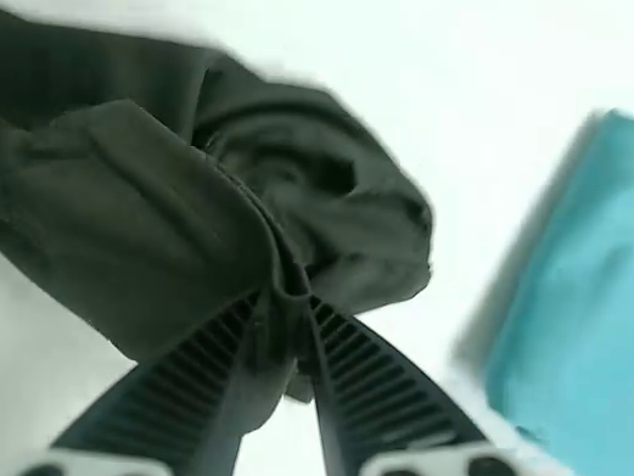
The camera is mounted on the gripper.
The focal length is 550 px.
Distance (the teal shirt @ (601, 322), the spot at pixel (616, 328)):
7mm
depth reading for the spot at pixel (17, 387):
227mm
camera-to-teal shirt @ (601, 322) distance:
222mm
the spot at pixel (296, 61) distance from lens:
231mm
the spot at pixel (476, 273) depth value:
243mm
